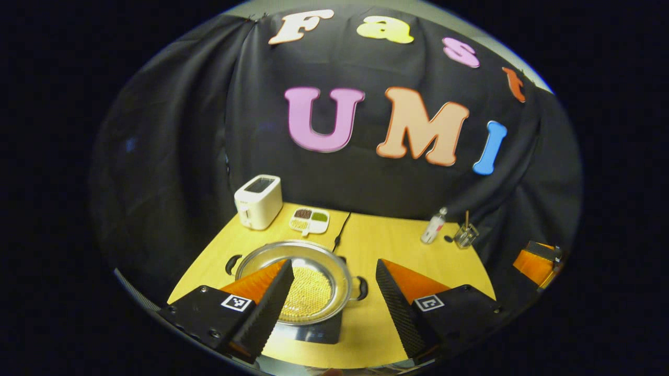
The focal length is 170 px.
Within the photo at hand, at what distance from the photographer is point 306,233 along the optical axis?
23.53 inches

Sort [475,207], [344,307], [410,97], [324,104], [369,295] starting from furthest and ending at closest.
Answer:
[475,207], [324,104], [410,97], [369,295], [344,307]

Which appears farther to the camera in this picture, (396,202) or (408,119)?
(396,202)

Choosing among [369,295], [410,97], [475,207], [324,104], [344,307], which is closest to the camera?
[344,307]

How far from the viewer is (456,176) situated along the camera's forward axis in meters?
0.58

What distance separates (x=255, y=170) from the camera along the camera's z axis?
0.73 meters

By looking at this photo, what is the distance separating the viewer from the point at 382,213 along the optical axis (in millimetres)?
746

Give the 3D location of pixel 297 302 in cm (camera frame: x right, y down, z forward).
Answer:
(-9.0, 30.7, 31.4)

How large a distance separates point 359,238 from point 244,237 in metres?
0.44

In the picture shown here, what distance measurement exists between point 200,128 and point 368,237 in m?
0.91

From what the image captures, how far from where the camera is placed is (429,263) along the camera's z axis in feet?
1.64

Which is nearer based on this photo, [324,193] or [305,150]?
[305,150]

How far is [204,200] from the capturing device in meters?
0.67

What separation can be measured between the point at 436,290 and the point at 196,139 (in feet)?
2.88

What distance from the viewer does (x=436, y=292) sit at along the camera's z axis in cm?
7.4

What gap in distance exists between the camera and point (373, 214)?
29.87 inches

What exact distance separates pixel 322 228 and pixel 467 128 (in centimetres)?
75.2

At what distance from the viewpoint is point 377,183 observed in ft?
2.20

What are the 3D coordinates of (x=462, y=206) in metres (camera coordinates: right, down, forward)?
(0.638, 0.086, 0.653)

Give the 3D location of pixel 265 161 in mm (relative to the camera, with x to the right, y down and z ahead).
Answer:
(-314, -156, 703)

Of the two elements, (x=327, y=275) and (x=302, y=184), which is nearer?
(x=327, y=275)

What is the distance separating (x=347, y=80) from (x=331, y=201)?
0.58 m

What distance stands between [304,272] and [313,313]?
0.14m
